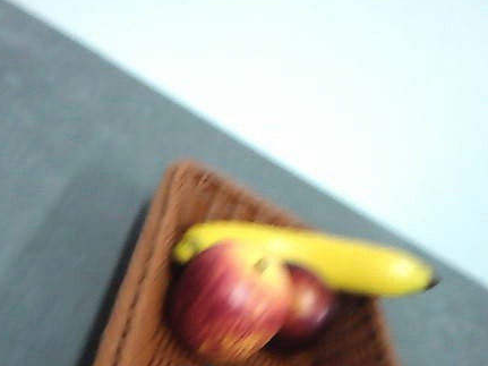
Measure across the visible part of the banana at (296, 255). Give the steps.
Real size ≈ 19.2 cm
Edges: (183, 236), (437, 280)
Size in the image = √((437 − 183)² + (280 − 236)²) = 258 px
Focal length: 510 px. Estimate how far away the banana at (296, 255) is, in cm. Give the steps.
Depth = focal length × real size / size in the image = 510 × 19.2 / 258 = 38.0 cm
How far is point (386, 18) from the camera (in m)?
0.601
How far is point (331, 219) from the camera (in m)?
0.684
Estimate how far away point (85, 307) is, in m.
0.314
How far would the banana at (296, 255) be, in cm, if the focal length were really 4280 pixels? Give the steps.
Depth = focal length × real size / size in the image = 4280 × 19.2 / 258 = 318.5 cm
